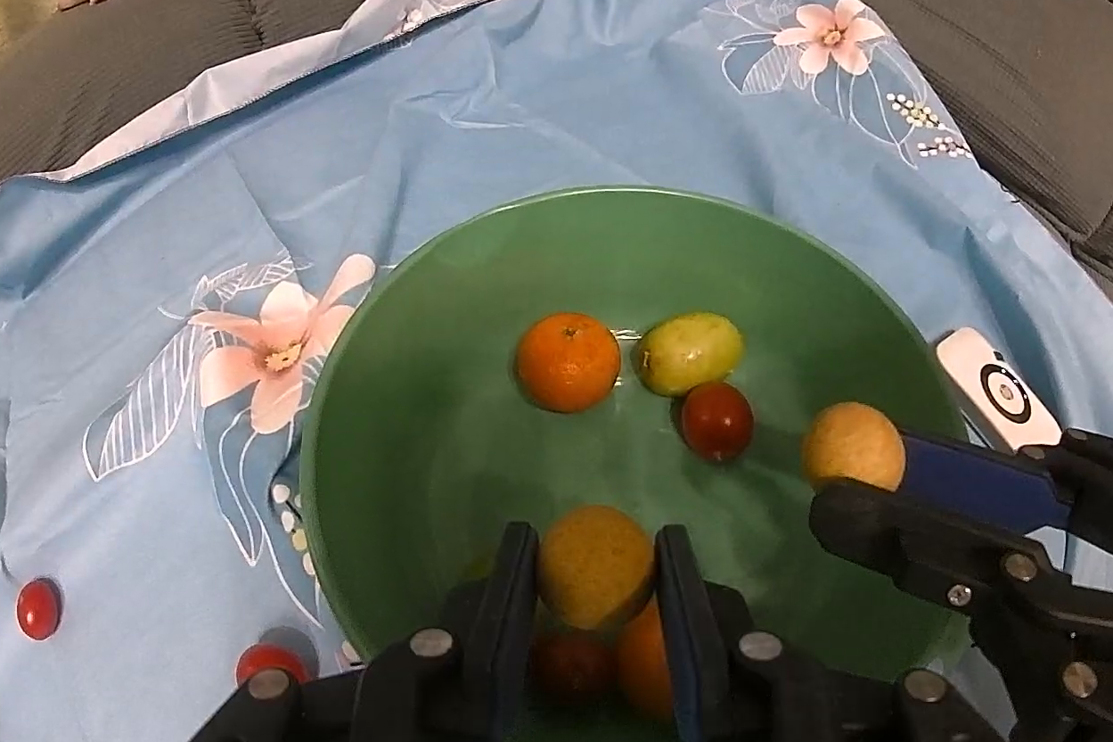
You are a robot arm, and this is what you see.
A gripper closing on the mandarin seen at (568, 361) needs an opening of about 4.3 centimeters.
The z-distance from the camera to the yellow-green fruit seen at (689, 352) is 22.1 centimeters.
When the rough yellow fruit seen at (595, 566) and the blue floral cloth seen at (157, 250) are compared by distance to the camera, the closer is the rough yellow fruit.
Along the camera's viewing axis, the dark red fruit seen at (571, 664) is 15.4 centimeters out.
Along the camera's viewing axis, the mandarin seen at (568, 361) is 21.4 centimeters out.
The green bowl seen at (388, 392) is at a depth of 17.8 centimeters.
